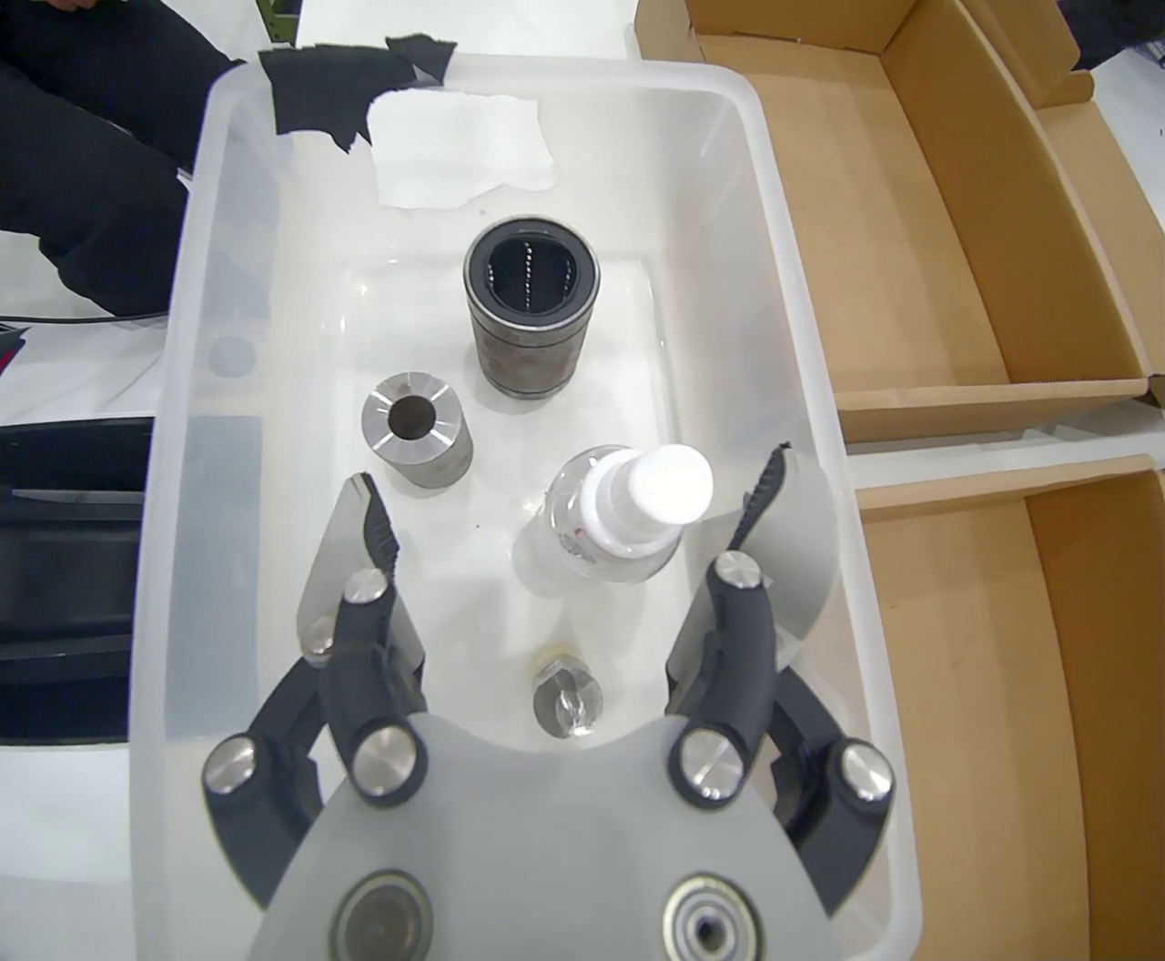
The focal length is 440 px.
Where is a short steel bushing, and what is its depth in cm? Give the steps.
Position in the image: (415, 443)
Edge pixels: (390, 465), (454, 390)
Size in pixels = sqrt((454 - 390)^2 + (465 - 390)^2) = 99 px
Real size ≈ 3.7 cm
Distance = focal length * real size / size in pixels = 440 * 3.7 / 99 = 16.4 cm
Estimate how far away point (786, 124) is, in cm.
28.0
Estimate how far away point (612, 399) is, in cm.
22.9
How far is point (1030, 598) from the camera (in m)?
0.221
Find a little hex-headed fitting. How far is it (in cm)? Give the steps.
Position in the image: (568, 694)
Edge pixels: (537, 719), (594, 679)
Size in pixels = sqrt((594 - 537)^2 + (719 - 679)^2) = 70 px
Real size ≈ 2.4 cm
Distance = focal length * real size / size in pixels = 440 * 2.4 / 70 = 15.1 cm
